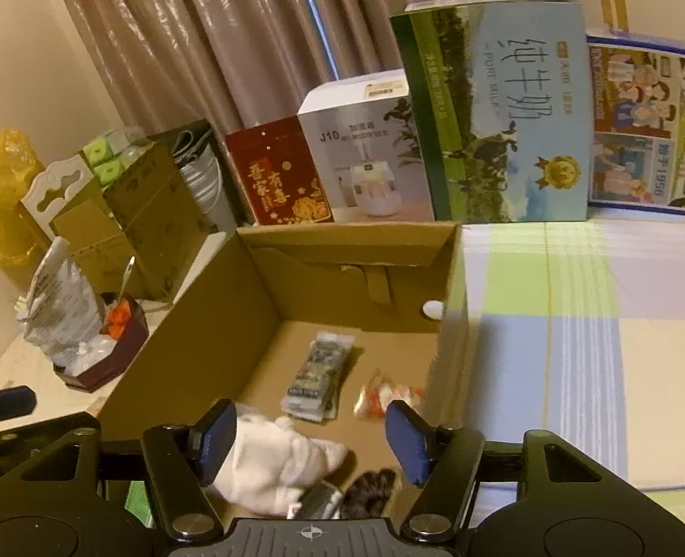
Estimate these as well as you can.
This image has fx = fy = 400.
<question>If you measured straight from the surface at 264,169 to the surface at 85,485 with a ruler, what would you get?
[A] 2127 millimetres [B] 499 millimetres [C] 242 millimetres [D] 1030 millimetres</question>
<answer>B</answer>
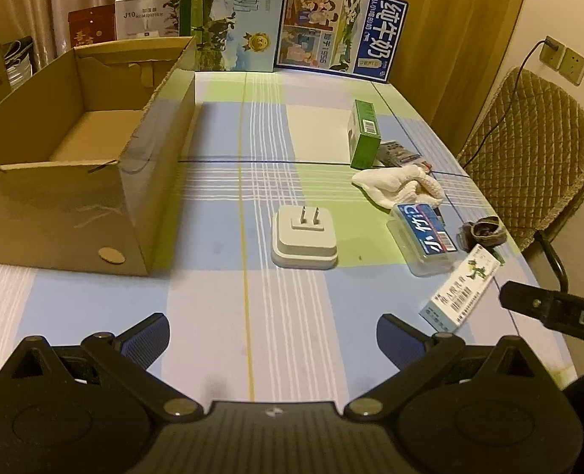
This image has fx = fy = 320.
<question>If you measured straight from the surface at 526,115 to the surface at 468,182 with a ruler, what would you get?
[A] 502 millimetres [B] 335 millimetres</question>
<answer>A</answer>
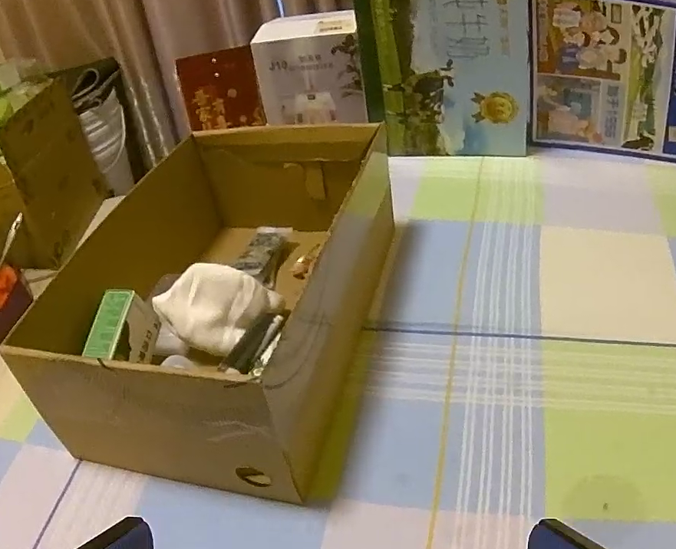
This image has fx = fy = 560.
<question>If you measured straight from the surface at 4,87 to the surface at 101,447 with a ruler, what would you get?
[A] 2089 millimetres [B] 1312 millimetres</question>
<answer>B</answer>
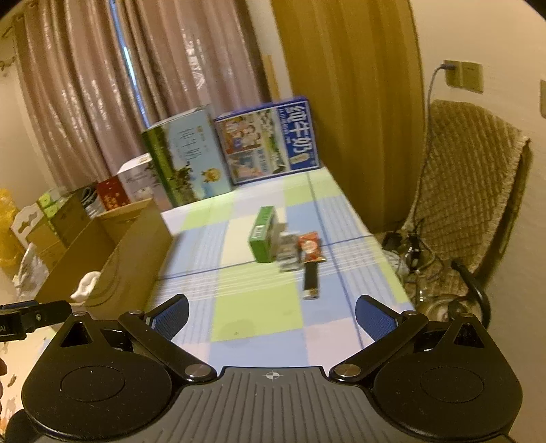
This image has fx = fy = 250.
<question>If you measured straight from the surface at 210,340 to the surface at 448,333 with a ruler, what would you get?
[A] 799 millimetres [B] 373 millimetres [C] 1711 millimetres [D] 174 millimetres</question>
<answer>B</answer>
